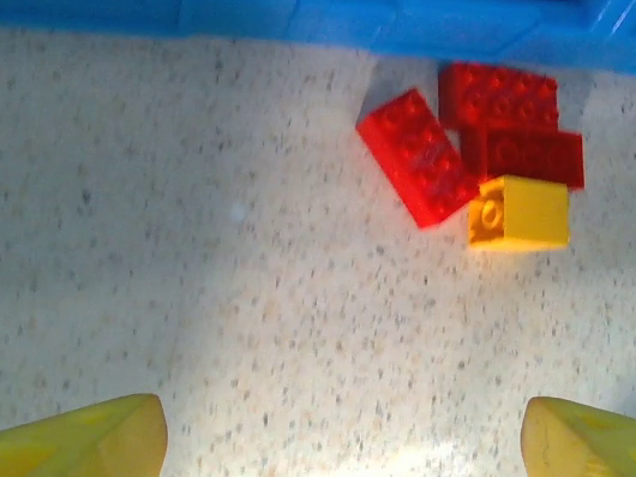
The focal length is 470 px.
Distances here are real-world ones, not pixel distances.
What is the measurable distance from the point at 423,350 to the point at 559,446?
0.161 m

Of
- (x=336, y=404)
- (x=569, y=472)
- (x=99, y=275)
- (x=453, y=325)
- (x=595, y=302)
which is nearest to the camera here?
(x=569, y=472)

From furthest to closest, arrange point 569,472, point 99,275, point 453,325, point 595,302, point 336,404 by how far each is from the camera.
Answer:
point 595,302, point 453,325, point 336,404, point 99,275, point 569,472

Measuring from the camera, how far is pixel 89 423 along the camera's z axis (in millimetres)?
78

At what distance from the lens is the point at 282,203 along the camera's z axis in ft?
0.737

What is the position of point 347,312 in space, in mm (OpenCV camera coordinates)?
(15, 36, 226)

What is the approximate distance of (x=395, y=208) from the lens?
24.0 cm

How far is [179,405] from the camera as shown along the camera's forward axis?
0.201 metres

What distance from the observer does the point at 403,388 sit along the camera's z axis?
22.9cm

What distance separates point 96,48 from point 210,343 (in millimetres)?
139

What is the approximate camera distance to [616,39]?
22.3 centimetres

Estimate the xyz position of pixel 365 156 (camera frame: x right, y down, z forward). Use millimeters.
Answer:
(24, -42, 239)

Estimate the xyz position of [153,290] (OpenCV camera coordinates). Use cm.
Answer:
(-7.1, 2.2, 20.4)

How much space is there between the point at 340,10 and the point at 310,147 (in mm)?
66

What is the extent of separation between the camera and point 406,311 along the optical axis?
235 millimetres

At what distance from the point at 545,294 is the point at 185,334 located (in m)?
0.195

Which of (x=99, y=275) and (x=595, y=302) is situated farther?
(x=595, y=302)

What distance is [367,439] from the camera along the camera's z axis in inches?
8.71

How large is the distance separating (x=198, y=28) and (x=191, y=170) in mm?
59

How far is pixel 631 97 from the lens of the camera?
0.969 feet

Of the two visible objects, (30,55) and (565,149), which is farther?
(565,149)

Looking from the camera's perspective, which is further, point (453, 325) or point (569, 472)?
point (453, 325)

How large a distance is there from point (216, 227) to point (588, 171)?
8.80 inches
